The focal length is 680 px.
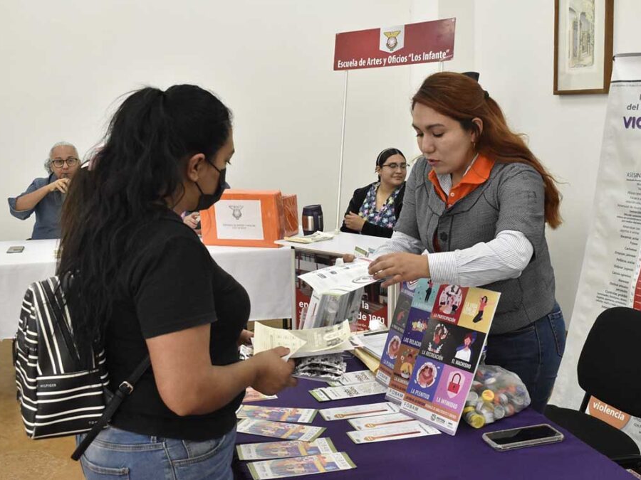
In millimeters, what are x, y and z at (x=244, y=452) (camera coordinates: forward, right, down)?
(1439, -159, 447)

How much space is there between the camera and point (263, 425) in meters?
1.58

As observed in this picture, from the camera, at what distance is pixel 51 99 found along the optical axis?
5.29 m

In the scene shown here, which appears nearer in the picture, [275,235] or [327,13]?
[275,235]

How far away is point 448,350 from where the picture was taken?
1.53 meters

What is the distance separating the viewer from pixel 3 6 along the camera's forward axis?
508 centimetres

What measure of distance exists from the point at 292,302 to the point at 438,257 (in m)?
2.45

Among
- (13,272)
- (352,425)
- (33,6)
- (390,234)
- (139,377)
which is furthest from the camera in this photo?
(33,6)

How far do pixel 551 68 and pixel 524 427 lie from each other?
2.79m

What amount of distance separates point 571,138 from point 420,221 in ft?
6.67

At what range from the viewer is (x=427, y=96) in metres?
1.67

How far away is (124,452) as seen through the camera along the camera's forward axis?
1.13 meters

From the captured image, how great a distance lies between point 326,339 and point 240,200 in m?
2.22

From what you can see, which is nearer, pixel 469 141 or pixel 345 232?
pixel 469 141

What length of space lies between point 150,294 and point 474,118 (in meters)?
0.99

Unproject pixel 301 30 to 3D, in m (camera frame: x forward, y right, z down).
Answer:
(5.69, -0.16, -1.74)

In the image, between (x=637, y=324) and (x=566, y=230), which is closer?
(x=637, y=324)

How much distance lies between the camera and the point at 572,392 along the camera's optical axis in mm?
2856

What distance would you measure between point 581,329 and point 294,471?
6.27 ft

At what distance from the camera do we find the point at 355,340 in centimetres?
200

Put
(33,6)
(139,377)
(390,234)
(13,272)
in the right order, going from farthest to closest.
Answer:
(33,6) > (390,234) > (13,272) > (139,377)

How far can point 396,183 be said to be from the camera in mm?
4279

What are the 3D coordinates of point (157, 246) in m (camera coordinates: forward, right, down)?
(1.04, -0.25, 0.01)
